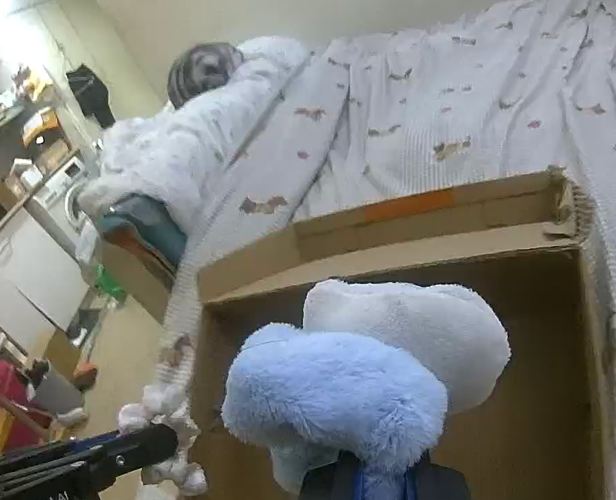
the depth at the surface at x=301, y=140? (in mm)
The surface at x=301, y=140 sits about 832 mm away.
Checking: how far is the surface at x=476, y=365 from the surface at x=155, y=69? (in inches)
About 76.3 in apart.
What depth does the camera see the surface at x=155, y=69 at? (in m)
Close to 1.678 m.
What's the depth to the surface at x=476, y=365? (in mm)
Roughly 106 mm from the viewpoint.
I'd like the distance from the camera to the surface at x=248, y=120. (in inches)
It's 36.9 in away.
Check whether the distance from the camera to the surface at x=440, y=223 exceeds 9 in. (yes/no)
yes
